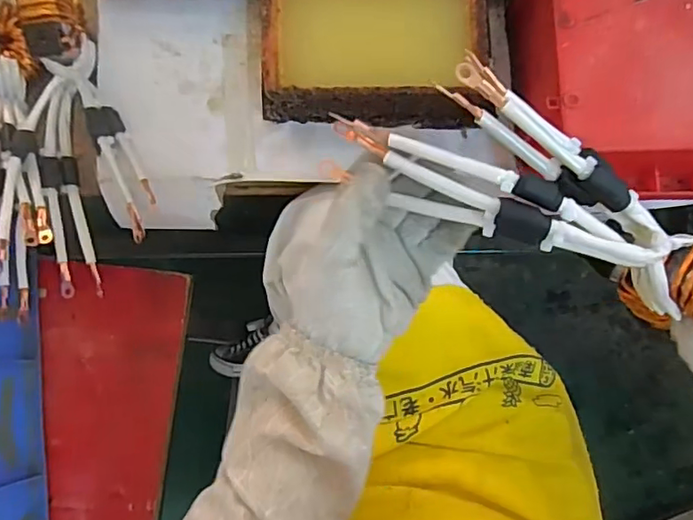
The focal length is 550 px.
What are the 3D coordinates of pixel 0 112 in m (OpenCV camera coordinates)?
(-0.325, -0.138, 0.567)

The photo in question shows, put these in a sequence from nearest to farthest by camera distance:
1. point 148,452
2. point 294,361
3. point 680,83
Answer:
point 294,361, point 680,83, point 148,452

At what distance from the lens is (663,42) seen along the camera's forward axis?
1.435 feet

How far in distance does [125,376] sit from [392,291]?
0.40 m

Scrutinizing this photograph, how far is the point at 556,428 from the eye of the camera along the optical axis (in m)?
0.46

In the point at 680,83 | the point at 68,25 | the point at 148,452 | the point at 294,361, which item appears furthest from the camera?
the point at 148,452

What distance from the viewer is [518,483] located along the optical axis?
432mm

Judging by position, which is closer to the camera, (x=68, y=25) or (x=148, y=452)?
(x=68, y=25)

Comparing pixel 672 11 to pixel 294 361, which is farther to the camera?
pixel 672 11

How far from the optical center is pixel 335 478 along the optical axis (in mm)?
353

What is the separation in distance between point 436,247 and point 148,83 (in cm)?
37.4

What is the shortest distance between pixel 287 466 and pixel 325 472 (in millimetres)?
25

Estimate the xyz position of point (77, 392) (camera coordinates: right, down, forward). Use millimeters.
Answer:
(-285, 144, 614)

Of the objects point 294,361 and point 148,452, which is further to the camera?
point 148,452

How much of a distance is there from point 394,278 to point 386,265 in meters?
0.01

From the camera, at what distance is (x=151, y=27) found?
596 mm

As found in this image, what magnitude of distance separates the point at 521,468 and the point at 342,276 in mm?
246

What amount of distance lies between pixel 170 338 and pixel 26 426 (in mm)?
162

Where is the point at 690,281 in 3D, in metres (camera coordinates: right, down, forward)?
(0.204, 0.013, 0.308)

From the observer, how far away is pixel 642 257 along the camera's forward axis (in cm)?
30.8

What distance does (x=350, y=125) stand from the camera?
328mm

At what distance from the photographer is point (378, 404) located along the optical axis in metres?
0.37

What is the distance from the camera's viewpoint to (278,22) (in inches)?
20.42
